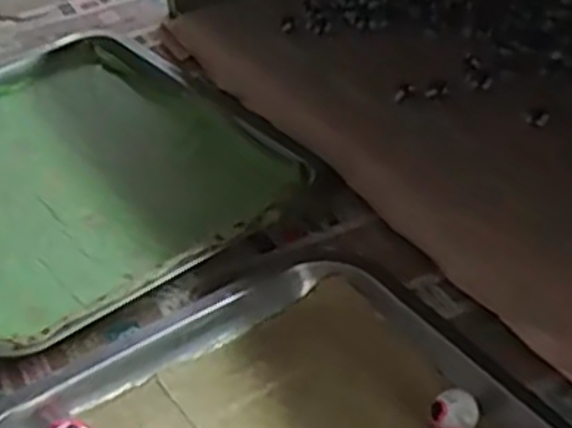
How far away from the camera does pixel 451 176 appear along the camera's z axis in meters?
0.589

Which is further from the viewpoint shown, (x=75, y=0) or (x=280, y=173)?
(x=75, y=0)

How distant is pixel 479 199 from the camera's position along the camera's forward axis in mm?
569

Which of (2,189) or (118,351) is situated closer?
(118,351)

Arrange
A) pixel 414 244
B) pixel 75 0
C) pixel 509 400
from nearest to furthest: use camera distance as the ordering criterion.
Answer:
pixel 509 400 < pixel 414 244 < pixel 75 0

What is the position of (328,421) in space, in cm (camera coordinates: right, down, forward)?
(2.1, 10.5, 44.7)

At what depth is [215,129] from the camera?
25.07 inches

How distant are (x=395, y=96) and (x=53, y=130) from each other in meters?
0.258

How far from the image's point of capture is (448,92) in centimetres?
66.5

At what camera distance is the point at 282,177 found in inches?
22.70

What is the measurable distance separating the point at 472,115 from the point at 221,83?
0.195 metres

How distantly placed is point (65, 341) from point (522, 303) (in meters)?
0.258

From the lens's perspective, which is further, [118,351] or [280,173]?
[280,173]

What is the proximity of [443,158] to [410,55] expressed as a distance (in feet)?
0.444

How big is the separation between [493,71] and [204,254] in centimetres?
28.6

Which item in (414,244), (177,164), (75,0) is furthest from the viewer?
(75,0)

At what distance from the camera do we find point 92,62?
750 mm

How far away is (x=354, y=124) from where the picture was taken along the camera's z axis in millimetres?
638

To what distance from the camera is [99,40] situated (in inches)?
30.55

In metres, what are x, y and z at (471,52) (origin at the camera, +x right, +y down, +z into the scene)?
(0.143, -0.125, 0.706)

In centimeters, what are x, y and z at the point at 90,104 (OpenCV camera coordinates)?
(-15.3, -8.6, 69.1)

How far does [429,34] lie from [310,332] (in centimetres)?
34.3

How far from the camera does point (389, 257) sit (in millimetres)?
549
